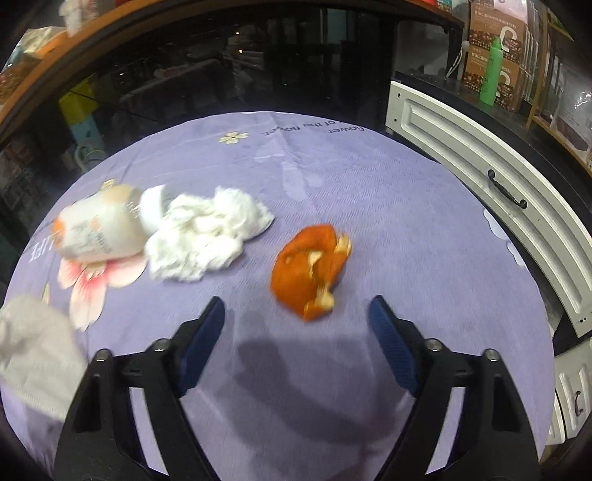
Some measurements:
For point (350, 220) versus point (337, 87), the deeper object is point (337, 87).
In camera coordinates, point (452, 141) has a depth of 15.1 inches.
Taking depth into account, point (350, 220) and point (272, 253) are 2.4 inches apart.
Out of point (272, 253) and point (406, 118), closest to the camera is point (272, 253).
In this photo, of point (326, 201) and point (341, 419), the more distant one is point (326, 201).
Straight-line distance, point (337, 87) to point (341, 419): 53.8 inches.
